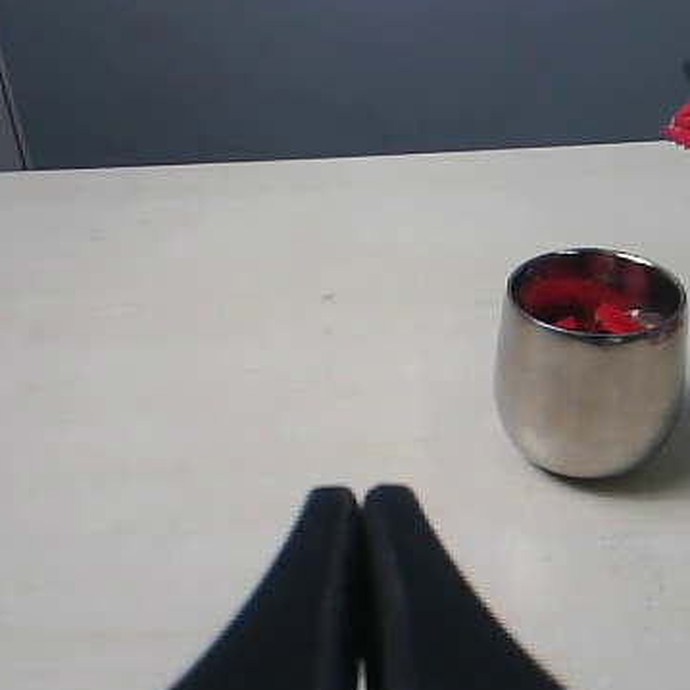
need to line the fingers up with the cup, which way, left or right?
a. left
b. right
b
500 mm forward along the gripper axis — would that still leave it short of the cup?
a. No
b. Yes
a
